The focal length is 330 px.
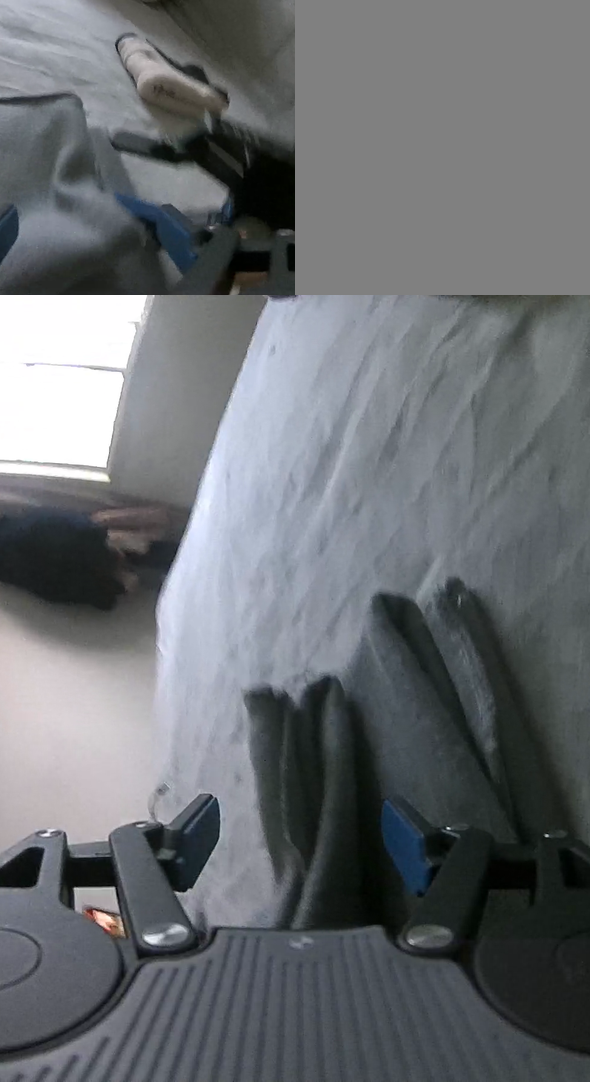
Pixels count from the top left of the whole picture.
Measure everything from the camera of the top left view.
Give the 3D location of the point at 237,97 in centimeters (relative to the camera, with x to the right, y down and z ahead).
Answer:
(23.8, -12.7, 83.0)

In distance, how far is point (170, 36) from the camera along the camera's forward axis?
0.882m

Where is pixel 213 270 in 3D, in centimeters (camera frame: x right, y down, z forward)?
(1.7, 3.1, 7.7)

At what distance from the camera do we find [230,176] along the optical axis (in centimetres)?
20.8

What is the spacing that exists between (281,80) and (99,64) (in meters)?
0.550

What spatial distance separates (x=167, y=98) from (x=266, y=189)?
13.40 inches

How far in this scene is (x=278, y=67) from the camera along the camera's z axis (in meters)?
0.845

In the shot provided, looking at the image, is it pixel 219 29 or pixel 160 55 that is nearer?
pixel 160 55

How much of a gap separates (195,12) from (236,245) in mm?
1081

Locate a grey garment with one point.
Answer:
(12, 156)

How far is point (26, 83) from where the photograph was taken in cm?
36.2

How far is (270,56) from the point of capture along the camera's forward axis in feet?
2.836

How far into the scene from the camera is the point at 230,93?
81.5 centimetres

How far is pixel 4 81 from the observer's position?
13.31 inches

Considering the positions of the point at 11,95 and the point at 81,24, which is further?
the point at 81,24

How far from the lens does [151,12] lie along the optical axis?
0.984 m

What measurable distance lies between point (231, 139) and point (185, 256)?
115 millimetres

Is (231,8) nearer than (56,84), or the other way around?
(56,84)
